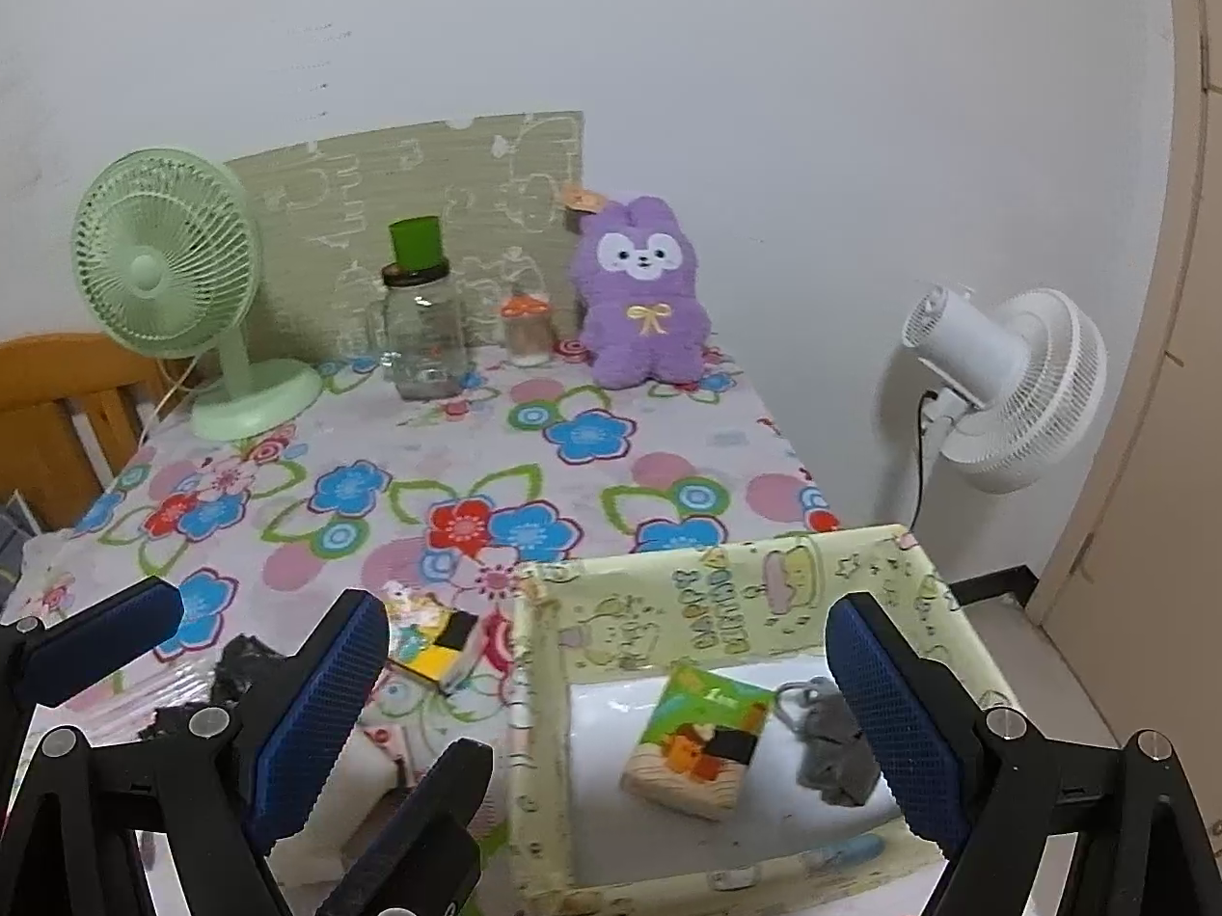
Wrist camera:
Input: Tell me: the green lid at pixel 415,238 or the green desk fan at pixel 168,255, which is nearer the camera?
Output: The green desk fan.
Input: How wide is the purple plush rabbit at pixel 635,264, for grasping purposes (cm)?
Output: 11.9 cm.
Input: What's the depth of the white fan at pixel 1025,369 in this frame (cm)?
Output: 60.1 cm.
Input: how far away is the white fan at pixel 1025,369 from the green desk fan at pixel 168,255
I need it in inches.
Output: 36.8 in.
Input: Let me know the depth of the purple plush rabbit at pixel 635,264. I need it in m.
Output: 0.604 m.
